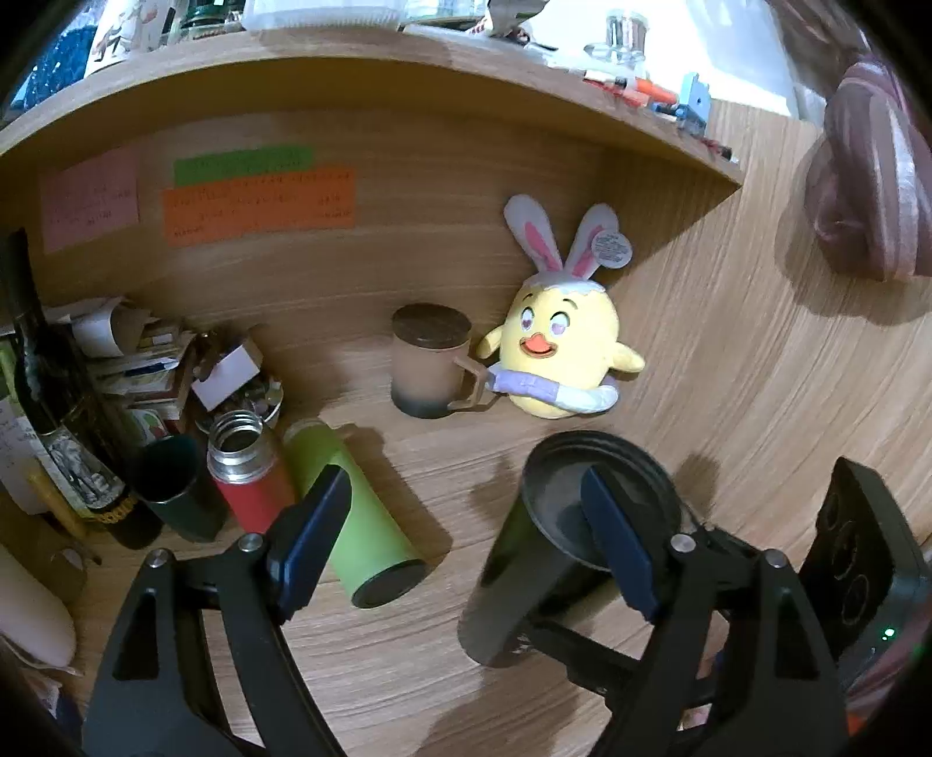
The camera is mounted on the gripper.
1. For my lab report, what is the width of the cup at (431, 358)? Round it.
Looks like 10 cm.
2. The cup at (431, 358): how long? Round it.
Best guess, 14 cm.
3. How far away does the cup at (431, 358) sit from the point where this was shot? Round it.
38 cm.
